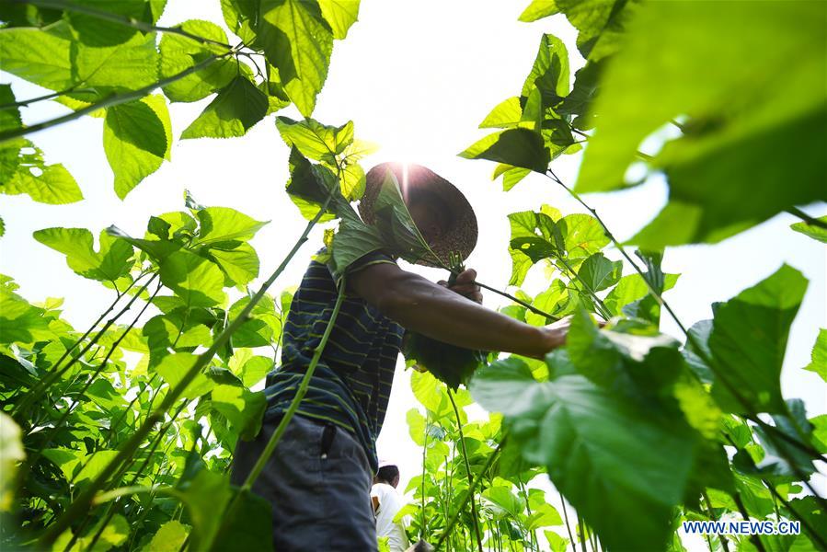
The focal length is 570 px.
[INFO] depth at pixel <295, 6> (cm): 79.2
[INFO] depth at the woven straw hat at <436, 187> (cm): 159.5
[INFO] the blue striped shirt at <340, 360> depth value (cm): 129.5
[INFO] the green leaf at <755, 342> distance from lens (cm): 55.1
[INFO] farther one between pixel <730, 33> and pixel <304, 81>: pixel <304, 81>
